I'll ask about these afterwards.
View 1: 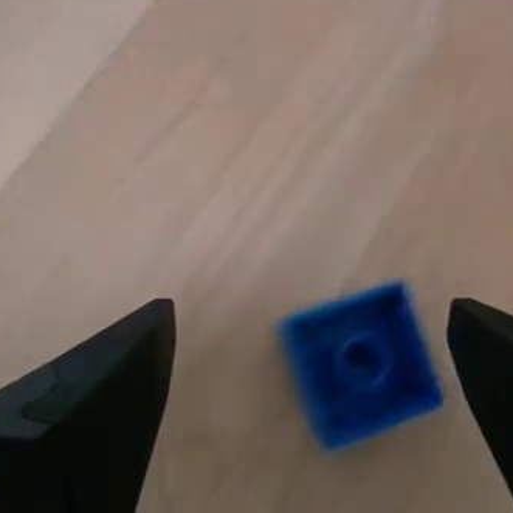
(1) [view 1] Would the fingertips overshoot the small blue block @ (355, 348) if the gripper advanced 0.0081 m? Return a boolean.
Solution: False
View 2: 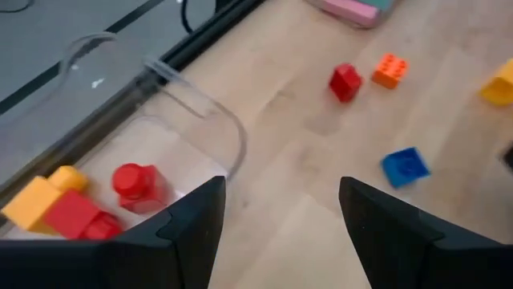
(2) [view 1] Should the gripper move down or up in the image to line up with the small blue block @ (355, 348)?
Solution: Down
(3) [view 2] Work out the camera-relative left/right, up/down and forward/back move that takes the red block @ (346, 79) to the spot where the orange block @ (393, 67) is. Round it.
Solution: 0.07 m to the right, 0.02 m up, 0.03 m forward
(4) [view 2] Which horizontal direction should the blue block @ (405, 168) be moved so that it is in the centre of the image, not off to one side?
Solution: Left
